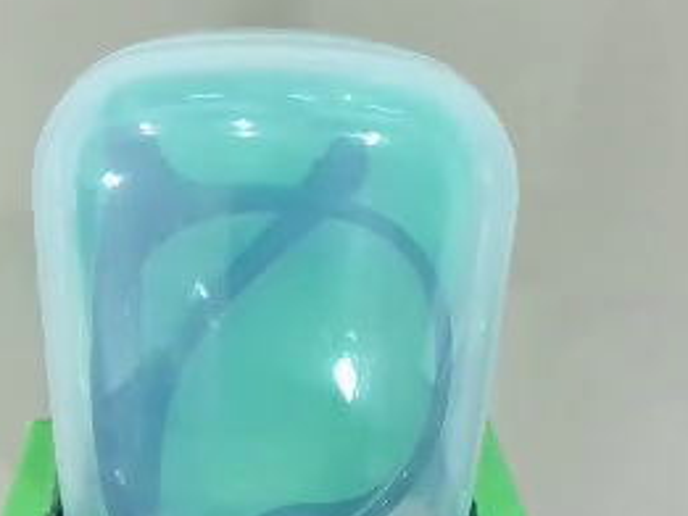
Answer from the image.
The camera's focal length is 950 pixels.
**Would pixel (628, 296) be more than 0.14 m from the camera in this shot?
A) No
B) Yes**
B

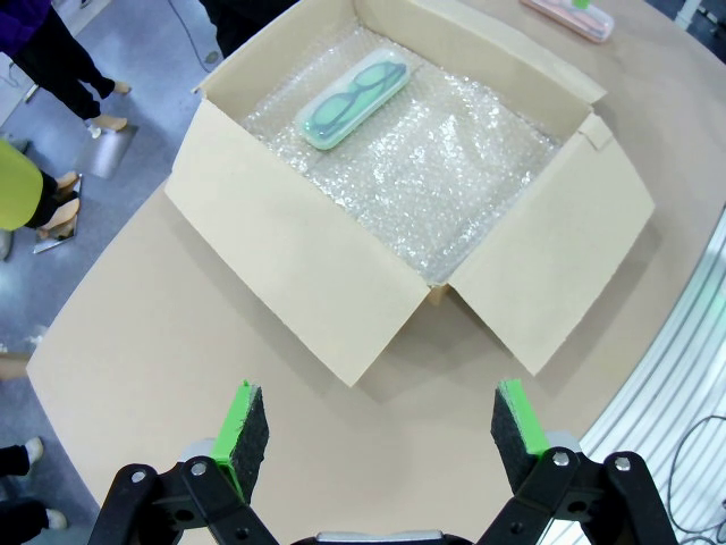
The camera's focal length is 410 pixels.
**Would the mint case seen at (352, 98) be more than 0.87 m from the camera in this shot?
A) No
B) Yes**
A

